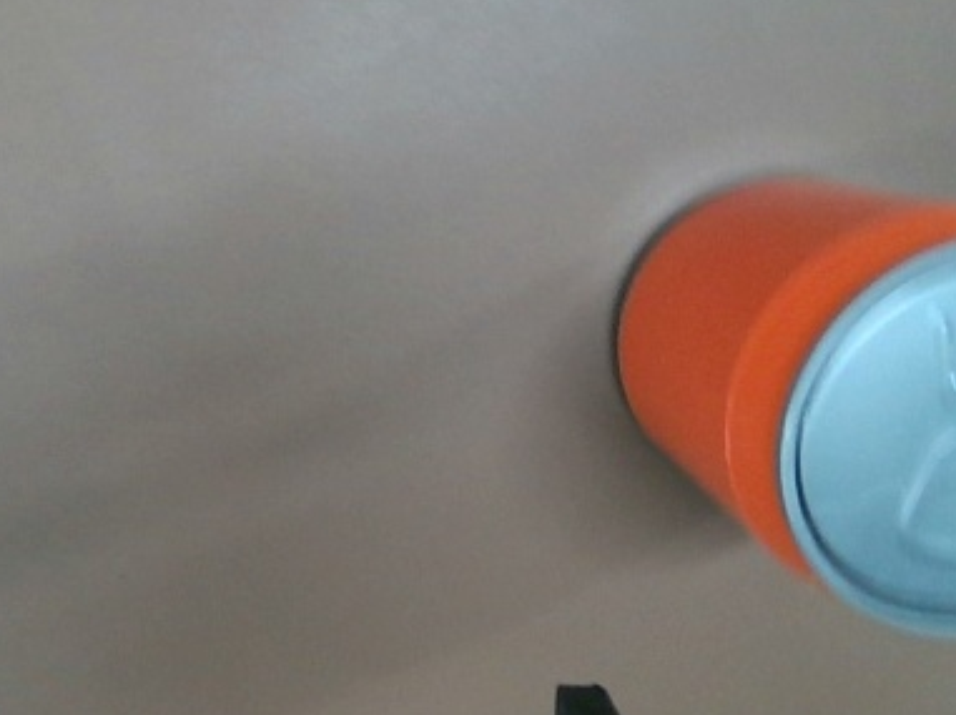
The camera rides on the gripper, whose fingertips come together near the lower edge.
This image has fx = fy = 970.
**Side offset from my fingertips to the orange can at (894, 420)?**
9.1 inches to the right

